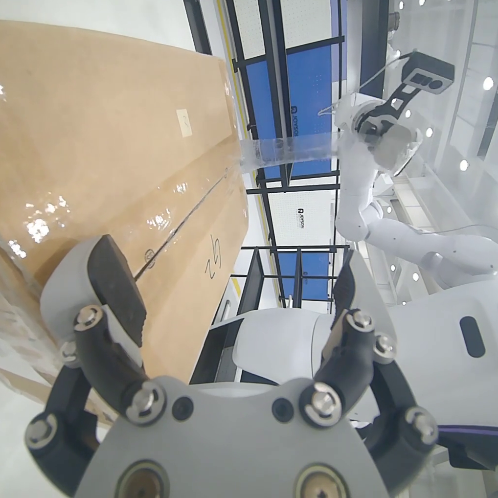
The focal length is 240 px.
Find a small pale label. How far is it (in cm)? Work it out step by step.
Position in the image: (185, 124)
Edges: (181, 109), (188, 136)
Span in the image = sqrt((188 - 181)**2 + (136 - 109)**2) = 28 px
Real span ~ 2.1 cm
Depth = focal length * real span / span in the image = 240 * 2.1 / 28 = 18.0 cm
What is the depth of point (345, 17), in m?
2.06
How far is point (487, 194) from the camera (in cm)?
341.5
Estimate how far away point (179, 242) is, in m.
0.18
